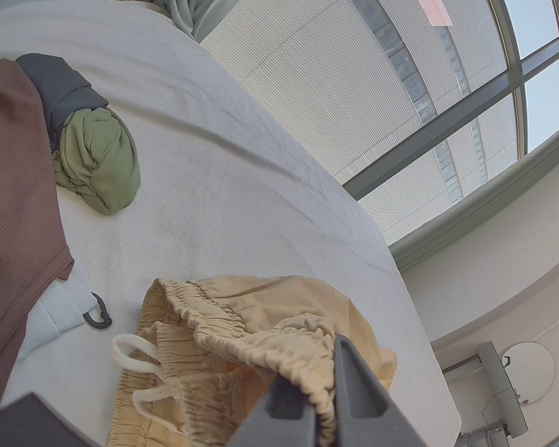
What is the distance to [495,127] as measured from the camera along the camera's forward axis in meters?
1.025

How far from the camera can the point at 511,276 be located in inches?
43.93

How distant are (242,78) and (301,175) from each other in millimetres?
687

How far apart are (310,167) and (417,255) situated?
150.7 centimetres

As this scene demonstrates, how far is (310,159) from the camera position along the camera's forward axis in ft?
3.471

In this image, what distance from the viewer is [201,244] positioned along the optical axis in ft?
0.925

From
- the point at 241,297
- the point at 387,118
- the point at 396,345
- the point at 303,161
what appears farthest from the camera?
the point at 387,118

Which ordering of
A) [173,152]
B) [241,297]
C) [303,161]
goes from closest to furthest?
1. [241,297]
2. [173,152]
3. [303,161]

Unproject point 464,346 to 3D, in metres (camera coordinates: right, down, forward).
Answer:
(1.912, 1.347, 1.522)

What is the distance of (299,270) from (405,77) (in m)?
1.300

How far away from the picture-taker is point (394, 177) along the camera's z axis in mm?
1346

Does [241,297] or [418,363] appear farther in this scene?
[418,363]

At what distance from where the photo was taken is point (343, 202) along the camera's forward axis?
3.500 ft

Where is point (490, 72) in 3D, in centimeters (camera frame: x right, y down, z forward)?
(142.0, -110.8, 82.6)

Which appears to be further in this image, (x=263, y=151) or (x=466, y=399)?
(x=466, y=399)

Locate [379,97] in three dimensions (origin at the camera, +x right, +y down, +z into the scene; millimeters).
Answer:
(569, -759, 1061)

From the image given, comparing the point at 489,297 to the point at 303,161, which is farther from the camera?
the point at 489,297

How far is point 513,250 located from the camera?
116.7 centimetres

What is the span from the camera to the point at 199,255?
0.269m

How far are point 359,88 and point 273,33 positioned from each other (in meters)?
0.551

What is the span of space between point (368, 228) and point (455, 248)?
1.236m

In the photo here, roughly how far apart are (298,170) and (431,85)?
1.104 meters

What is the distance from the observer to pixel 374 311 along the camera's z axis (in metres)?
0.553
